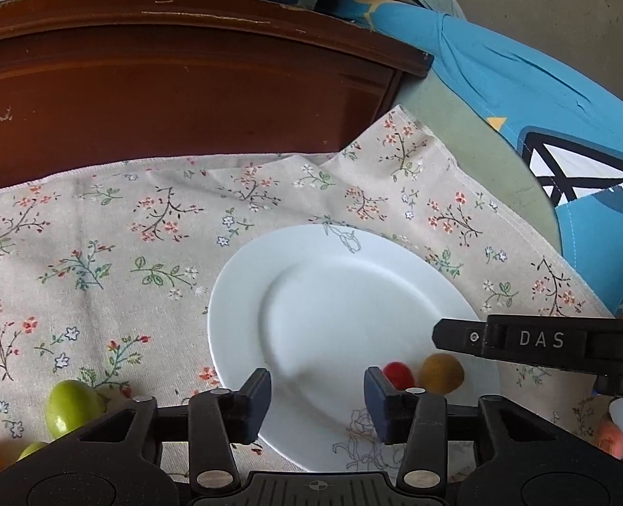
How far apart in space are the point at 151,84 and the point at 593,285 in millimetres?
384

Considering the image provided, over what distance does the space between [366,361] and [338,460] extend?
2.78 inches

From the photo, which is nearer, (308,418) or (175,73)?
(308,418)

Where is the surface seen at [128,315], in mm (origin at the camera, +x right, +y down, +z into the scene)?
(-109, 35, 186)

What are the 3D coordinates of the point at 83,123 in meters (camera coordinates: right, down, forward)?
(-0.190, -0.114, 0.237)

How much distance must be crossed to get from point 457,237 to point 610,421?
0.229 meters

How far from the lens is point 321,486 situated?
56mm

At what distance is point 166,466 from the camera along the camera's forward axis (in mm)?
131

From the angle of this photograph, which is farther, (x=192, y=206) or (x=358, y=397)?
(x=192, y=206)

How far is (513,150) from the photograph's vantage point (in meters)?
0.261

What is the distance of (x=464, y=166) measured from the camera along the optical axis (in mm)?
311

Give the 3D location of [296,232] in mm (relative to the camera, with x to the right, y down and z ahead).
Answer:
(-12, -16, 271)

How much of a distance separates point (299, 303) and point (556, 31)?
1.218 metres

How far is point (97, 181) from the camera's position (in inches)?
10.01

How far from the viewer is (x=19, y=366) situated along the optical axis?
13.6 centimetres

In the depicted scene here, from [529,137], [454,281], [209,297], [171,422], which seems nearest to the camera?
[171,422]

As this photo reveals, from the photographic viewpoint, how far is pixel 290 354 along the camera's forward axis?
198mm

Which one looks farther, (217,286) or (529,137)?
(529,137)

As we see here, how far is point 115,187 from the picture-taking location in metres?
0.255

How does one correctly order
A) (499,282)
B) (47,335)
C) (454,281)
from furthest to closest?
1. (454,281)
2. (499,282)
3. (47,335)

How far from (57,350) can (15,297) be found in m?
0.055

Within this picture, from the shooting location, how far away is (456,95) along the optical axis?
1.015ft

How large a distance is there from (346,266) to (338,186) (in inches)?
4.53
